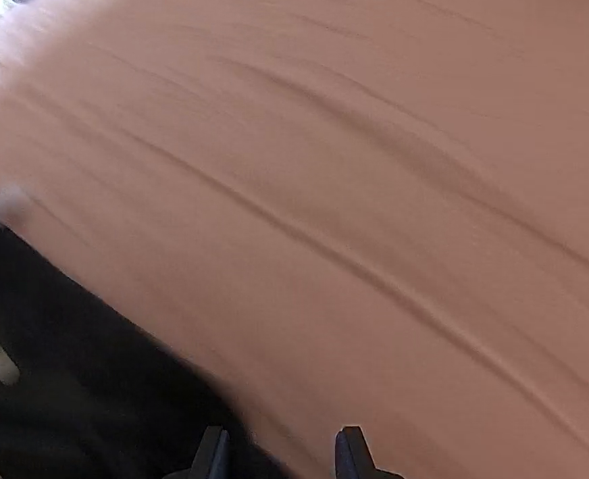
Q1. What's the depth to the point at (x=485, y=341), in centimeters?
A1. 12.6 centimeters.

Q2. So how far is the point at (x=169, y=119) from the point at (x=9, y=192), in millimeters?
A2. 99 millimeters.

